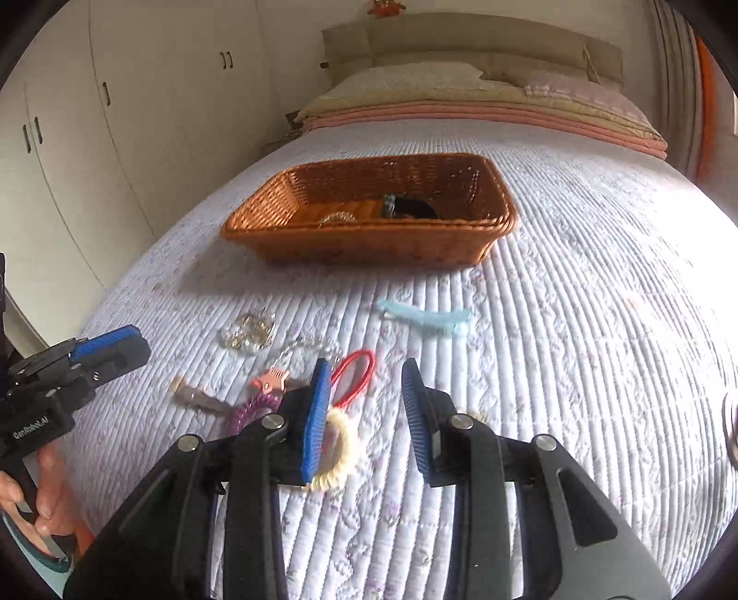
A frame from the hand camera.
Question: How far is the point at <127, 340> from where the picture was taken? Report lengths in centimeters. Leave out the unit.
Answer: 11.6

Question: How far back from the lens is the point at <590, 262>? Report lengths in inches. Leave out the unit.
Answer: 9.3

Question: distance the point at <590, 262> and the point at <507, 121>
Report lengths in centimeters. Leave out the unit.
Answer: 95.4

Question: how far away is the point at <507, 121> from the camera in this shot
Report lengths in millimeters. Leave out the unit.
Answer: 855

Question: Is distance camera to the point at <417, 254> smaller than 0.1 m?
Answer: No.

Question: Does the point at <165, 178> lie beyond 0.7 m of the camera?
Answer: Yes.

